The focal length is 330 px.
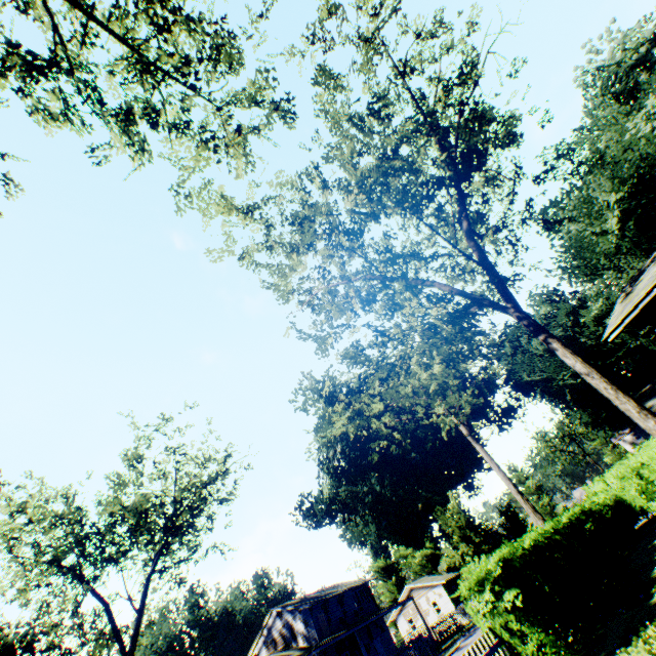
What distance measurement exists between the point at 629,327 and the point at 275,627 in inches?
2165

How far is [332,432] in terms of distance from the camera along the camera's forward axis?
126 feet

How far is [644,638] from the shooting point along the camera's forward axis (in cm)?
604

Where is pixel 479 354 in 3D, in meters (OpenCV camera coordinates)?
(13.89, 2.40, 30.12)

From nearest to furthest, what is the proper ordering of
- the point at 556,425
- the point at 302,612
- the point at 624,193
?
the point at 624,193, the point at 302,612, the point at 556,425

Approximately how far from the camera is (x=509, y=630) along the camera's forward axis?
24.0 feet

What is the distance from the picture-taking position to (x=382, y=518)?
38.9 meters

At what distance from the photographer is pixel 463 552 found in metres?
14.3

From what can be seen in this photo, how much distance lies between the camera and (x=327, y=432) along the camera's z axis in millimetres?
38906

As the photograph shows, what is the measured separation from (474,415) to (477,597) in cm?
4683

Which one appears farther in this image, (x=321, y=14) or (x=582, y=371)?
(x=321, y=14)

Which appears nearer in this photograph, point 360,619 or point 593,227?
point 593,227

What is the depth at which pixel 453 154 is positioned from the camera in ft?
57.7

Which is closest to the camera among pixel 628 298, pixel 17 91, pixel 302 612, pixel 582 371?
pixel 17 91

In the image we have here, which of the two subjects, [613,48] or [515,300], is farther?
[613,48]

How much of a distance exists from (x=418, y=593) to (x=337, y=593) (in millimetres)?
20530

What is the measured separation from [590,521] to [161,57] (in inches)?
990

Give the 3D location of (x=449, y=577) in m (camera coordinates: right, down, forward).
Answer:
(17.40, 35.76, 47.00)

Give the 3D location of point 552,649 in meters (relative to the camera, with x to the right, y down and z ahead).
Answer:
(4.33, 6.18, 6.31)

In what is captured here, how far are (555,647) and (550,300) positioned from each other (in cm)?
5204

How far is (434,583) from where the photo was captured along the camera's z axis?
155 ft

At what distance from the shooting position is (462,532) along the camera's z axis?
47.7 feet

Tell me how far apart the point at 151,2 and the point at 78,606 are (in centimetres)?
4395
